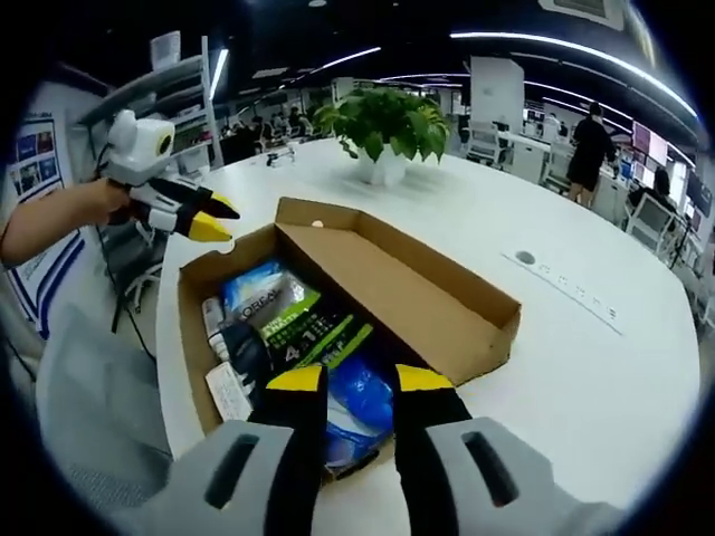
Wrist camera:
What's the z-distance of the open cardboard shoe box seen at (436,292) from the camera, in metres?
0.279 metres
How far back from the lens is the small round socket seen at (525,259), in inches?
13.8 inches
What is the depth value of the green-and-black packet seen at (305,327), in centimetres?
20.7 centimetres
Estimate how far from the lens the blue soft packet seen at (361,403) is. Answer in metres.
0.160 metres
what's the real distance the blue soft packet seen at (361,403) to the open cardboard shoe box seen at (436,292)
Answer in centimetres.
16.9 centimetres
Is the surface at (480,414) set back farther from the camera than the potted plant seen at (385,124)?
no
